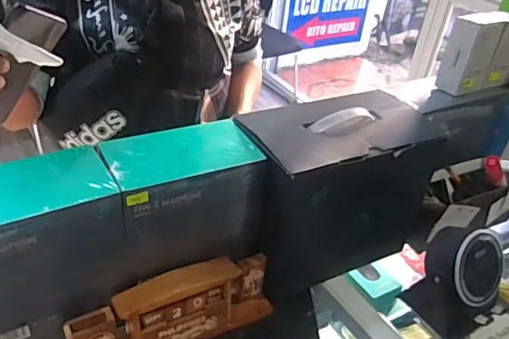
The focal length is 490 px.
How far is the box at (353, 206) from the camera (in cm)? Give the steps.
Endpoints: (265, 198), (443, 164)
Actual size ≈ 24.0 cm
Size in the image = √((443 - 265)² + (198 - 164)²) = 181 px
Depth = focal length × actual size / size in the image = 490 × 24.0 / 181 = 65.0 cm
